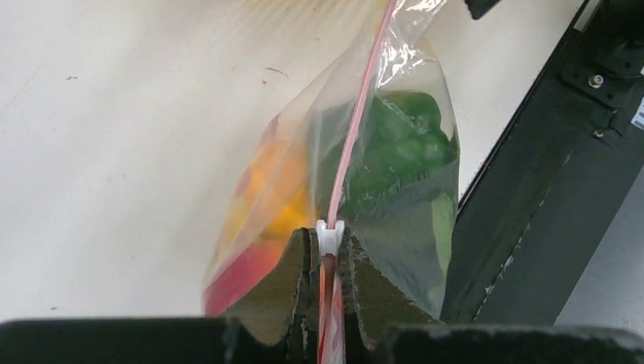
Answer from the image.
Distance of the point at (274, 72) from the lens?
0.459 meters
Where along the depth axis is the point at (489, 98), counting from the camera?
0.448 meters
depth from camera for the point at (583, 130)
0.440 meters
Any idea how far the point at (274, 72) is from the point at (510, 106)?
0.243 meters
How far would I have to move to get from the point at (583, 130) to the point at (111, 31) in a straight line?
0.497 meters
The point at (67, 32) — depth?
0.475 meters
Estimate the distance that separates the point at (489, 98) and the point at (80, 265).
0.435 meters
What distance is the point at (111, 31) from the camera at?
0.473 meters
